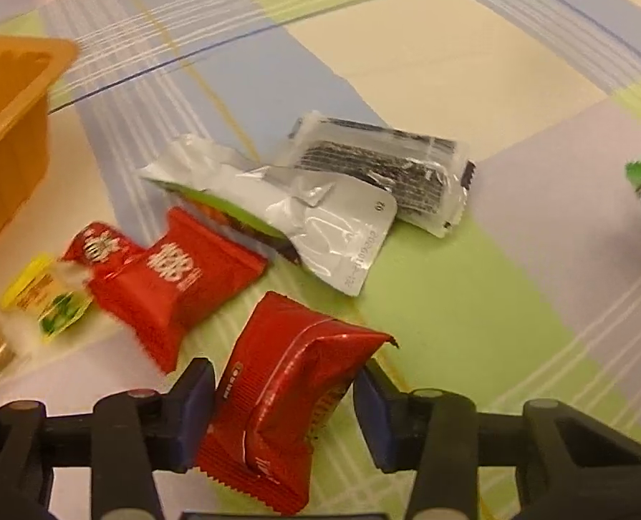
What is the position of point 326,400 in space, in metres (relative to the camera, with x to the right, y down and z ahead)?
(0.002, 0.039, 0.147)

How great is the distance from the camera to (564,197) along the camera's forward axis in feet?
0.80

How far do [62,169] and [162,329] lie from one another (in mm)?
140

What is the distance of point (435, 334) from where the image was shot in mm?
203

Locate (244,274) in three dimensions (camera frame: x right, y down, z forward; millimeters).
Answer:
(-30, 6, 210)

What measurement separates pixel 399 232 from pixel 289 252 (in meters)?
0.05

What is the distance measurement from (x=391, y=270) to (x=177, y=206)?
3.72 inches

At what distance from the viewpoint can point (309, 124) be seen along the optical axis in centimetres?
24.8

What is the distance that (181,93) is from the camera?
0.30 meters

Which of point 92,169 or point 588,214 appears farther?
point 92,169

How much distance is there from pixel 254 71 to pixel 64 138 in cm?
12.1

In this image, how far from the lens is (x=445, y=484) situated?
71 mm

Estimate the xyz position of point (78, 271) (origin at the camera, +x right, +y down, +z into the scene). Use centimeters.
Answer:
(-10.5, 0.6, 21.7)

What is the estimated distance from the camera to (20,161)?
0.23 metres

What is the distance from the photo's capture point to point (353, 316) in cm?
20.9

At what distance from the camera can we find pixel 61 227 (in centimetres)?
24.0

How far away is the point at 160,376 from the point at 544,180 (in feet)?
0.66

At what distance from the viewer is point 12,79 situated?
239mm

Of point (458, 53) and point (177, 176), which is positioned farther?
point (458, 53)

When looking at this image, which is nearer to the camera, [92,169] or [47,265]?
[47,265]

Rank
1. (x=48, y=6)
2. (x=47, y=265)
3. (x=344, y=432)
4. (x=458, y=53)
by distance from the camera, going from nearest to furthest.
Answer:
(x=344, y=432)
(x=47, y=265)
(x=458, y=53)
(x=48, y=6)

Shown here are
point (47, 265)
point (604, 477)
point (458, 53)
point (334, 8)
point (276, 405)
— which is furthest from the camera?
point (334, 8)

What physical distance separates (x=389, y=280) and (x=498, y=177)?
0.08 m
